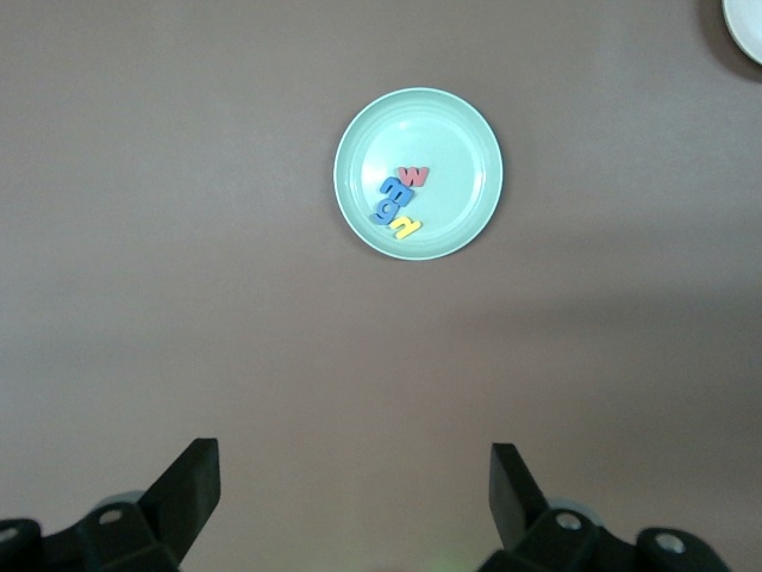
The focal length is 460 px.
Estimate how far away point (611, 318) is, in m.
0.587
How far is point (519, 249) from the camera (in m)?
0.578
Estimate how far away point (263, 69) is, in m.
0.559
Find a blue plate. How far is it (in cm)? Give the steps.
Location: (422, 128)
Edges: (418, 88), (418, 259)
Apparent size = 259 - 88 = 171 px
Physical size ≈ 19.8 cm
Distance from the camera = focal length × physical size / apparent size = 460 × 19.8 / 171 = 53.3 cm
